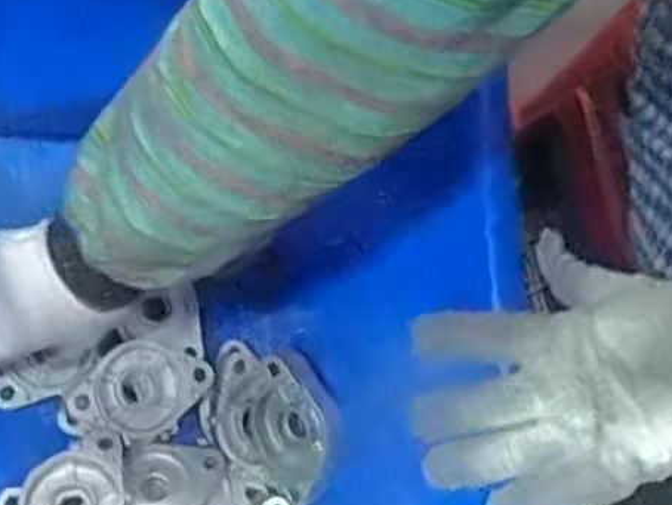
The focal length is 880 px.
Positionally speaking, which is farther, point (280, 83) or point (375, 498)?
point (375, 498)

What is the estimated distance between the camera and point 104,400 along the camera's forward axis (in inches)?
22.61

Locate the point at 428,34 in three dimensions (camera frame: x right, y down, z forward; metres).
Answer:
(0.030, -0.072, 0.291)

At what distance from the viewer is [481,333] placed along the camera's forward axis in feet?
1.384

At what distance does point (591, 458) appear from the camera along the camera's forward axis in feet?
1.310

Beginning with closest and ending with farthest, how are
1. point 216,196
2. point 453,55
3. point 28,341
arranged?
point 453,55 < point 216,196 < point 28,341

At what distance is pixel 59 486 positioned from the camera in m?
0.553

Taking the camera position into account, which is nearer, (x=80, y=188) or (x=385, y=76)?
(x=385, y=76)

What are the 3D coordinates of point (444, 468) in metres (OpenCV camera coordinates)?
(0.049, 0.099, 0.423)

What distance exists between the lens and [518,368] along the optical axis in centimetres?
41.3

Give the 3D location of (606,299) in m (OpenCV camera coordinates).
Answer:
(0.123, 0.021, 0.424)

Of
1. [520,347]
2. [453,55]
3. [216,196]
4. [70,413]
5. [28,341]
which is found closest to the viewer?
[453,55]

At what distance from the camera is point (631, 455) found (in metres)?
0.394

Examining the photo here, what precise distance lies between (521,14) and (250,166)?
0.414ft

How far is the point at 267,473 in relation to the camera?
0.602 meters

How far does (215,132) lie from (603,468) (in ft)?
0.717

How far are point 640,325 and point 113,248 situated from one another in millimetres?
238

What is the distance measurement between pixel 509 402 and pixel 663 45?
0.205 m

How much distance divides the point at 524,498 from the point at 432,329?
83mm

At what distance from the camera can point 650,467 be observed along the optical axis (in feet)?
1.290

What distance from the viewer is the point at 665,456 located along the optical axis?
1.289ft

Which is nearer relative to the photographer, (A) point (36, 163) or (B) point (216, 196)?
(B) point (216, 196)
